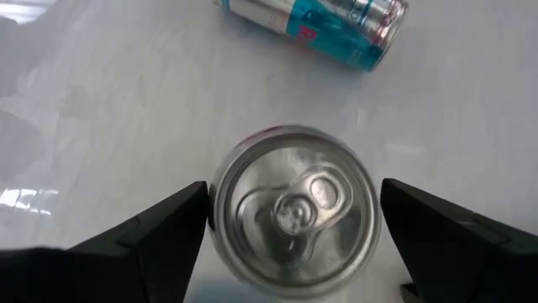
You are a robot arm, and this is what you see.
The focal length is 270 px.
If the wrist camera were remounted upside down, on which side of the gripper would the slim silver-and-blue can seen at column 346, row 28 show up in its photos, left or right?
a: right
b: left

b: left

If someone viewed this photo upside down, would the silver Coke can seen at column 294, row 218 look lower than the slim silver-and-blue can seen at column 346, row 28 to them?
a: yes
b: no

b: no

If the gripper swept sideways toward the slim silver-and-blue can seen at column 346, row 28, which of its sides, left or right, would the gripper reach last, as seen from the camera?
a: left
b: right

b: right

